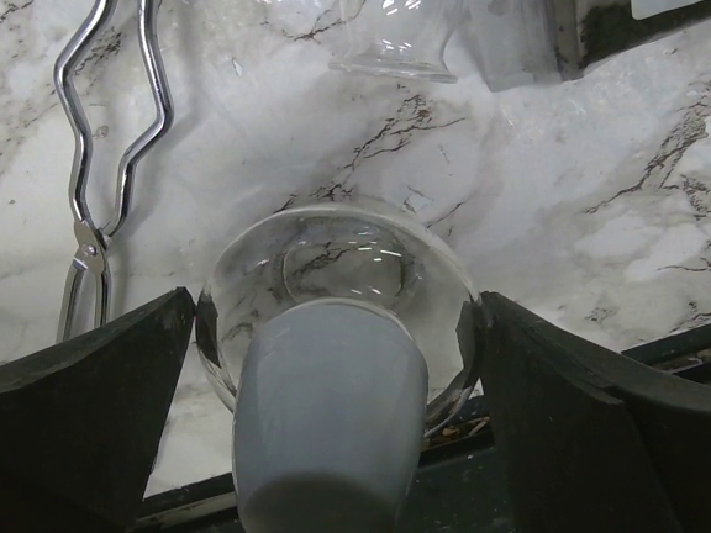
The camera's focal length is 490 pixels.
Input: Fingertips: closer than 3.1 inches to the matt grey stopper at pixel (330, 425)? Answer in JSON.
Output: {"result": true}
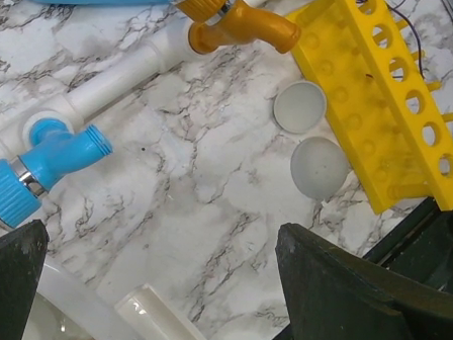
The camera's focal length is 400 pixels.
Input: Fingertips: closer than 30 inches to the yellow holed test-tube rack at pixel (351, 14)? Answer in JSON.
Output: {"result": true}
